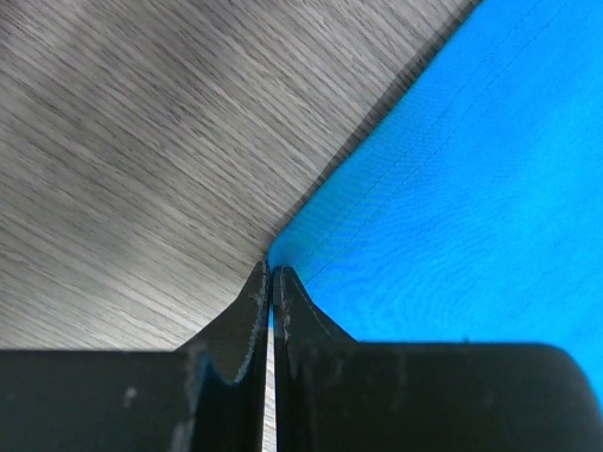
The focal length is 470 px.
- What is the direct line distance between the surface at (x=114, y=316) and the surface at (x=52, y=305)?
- 1.9 cm
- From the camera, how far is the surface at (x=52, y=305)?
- 14.3 cm
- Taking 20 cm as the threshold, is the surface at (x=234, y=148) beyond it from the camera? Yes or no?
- no
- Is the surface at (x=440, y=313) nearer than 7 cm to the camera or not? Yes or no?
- no
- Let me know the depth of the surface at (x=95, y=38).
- 11.7 cm
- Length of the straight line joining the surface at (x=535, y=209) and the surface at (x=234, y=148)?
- 10.3 cm
